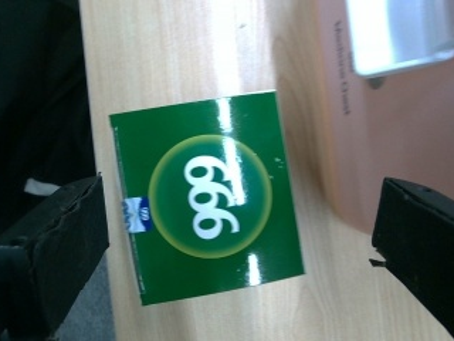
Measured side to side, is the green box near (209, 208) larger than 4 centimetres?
Yes.

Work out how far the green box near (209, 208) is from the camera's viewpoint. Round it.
About 14 centimetres from the camera.

